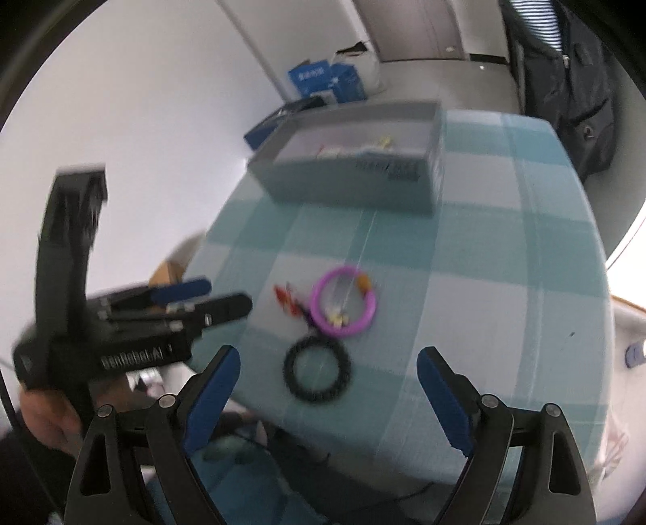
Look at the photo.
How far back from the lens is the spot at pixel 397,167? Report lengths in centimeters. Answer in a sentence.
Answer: The estimated depth of the spot at pixel 397,167 from the camera is 16.0 cm.
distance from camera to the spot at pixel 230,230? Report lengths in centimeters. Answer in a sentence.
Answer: From the viewpoint of this photo, the spot at pixel 230,230 is 29.0 cm away.
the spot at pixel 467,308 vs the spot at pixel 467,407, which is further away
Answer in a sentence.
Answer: Of the spot at pixel 467,308 and the spot at pixel 467,407, the one farther from the camera is the spot at pixel 467,308.
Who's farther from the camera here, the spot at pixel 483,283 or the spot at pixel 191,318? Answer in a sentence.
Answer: Looking at the spot at pixel 483,283 and the spot at pixel 191,318, the one further back is the spot at pixel 483,283.
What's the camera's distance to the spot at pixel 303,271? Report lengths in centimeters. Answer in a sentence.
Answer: The spot at pixel 303,271 lies at roughly 21.6 cm from the camera.
